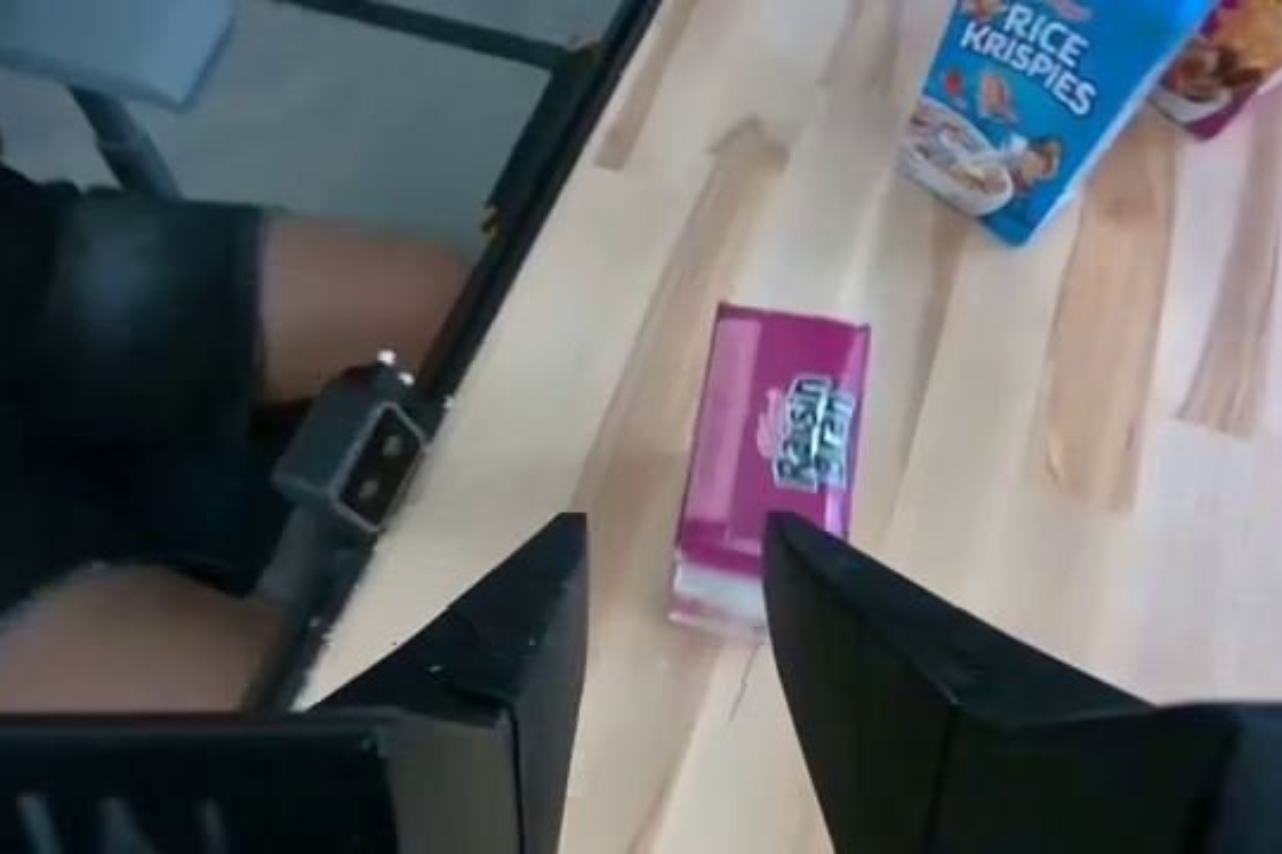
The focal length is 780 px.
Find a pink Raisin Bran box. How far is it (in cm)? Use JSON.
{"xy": [779, 404], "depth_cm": 19.0}
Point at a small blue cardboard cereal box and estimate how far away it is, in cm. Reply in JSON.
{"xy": [1048, 62], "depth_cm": 28.0}
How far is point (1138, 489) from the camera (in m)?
0.303
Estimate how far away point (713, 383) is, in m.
0.196
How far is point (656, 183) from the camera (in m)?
0.372
